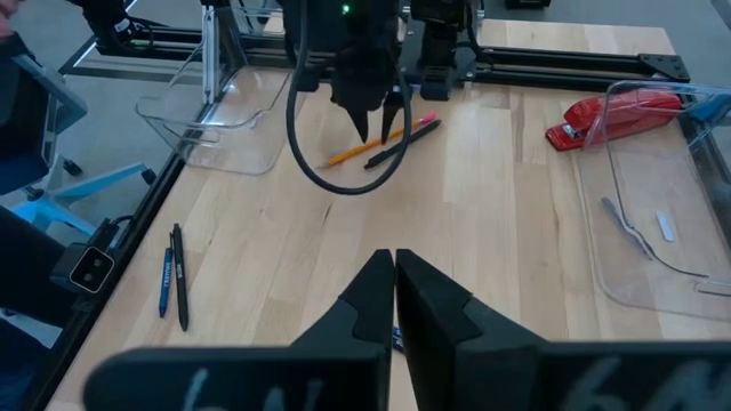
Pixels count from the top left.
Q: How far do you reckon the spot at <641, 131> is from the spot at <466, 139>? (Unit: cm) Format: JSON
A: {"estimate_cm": 25.2}
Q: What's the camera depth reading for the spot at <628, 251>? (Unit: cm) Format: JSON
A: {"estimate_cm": 43.4}
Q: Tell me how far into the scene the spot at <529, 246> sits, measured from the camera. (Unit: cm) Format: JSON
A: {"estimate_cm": 44.6}
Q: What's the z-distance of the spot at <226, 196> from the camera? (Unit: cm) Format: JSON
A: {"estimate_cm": 51.1}
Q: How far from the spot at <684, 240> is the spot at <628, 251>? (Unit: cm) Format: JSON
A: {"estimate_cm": 7.2}
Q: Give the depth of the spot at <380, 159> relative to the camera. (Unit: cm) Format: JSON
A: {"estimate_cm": 52.6}
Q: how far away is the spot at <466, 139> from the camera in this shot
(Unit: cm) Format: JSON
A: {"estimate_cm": 54.4}
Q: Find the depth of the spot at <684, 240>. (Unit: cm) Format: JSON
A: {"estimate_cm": 43.8}
